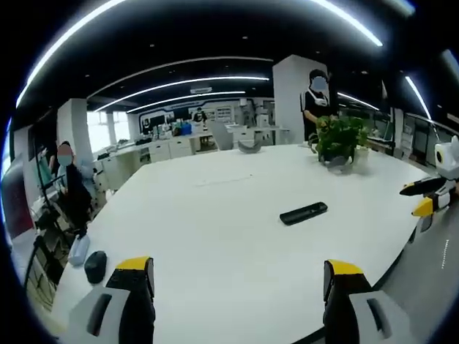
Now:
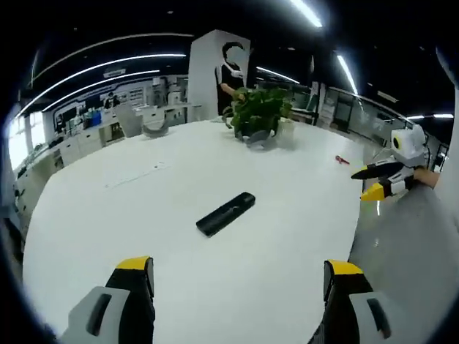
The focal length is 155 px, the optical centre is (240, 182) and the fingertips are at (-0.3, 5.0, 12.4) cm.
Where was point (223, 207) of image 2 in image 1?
[302, 208]
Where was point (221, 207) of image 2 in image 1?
[301, 208]
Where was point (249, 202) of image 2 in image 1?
[323, 209]
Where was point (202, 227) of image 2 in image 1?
[284, 219]
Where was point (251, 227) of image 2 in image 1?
[321, 226]
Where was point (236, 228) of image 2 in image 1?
[309, 225]
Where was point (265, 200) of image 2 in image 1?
[336, 210]
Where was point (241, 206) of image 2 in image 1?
[317, 211]
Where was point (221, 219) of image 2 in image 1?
[300, 216]
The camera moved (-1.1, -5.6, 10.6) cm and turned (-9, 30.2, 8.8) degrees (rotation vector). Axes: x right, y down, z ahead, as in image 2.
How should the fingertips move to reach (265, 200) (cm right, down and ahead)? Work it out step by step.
In image 1: (336, 210)
Lens distortion: too large to triangulate
Depth ~ 36.8 cm
Right of the camera ~ 6.1 cm
Down from the camera ~ 4.4 cm
Offset = (right, down, depth) - fingertips = (6.1, 4.4, 36.8) - (-0.3, 5.0, 12.4) = (6.4, -0.6, 24.4) cm
Between the fingers? no
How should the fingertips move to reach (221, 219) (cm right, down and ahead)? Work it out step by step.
In image 1: (300, 216)
Lens distortion: small
Without the rotation = (300, 216) rotated by (9, -30.2, -8.8) degrees = (217, 187)
Disparity in y = 187 - 219 = -32 px
Pixels from centre = 187 - 182 = 5 px
Depth = (focal length * move down - pixels from centre * move ahead) / disparity = (155 * (-5.6) - 5 * 10.6) / (-32) = (-868 - 53) / (-32) = -921 / (-32) = 28.8 cm
Right of the camera ~ -3.6 cm
Down from the camera ~ 7.2 cm
Offset = (right, down, depth) - fingertips = (-3.6, 7.2, 28.8) - (-0.3, 5.0, 12.4) = (-3.3, 2.2, 16.4) cm
Between the fingers? no
